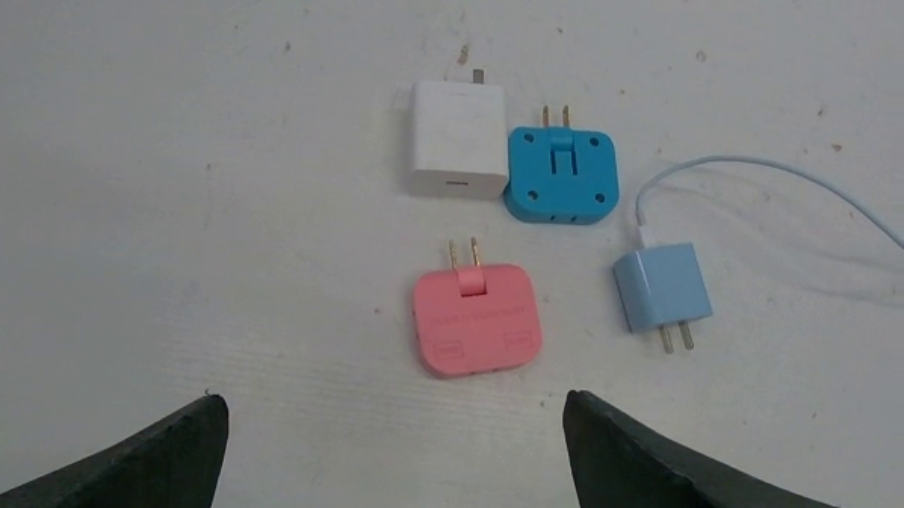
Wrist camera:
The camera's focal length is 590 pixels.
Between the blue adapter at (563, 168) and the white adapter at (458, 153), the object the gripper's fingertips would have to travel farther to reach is the blue adapter.
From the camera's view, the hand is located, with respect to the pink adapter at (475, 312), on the left.
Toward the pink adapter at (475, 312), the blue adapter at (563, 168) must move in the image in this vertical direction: down.
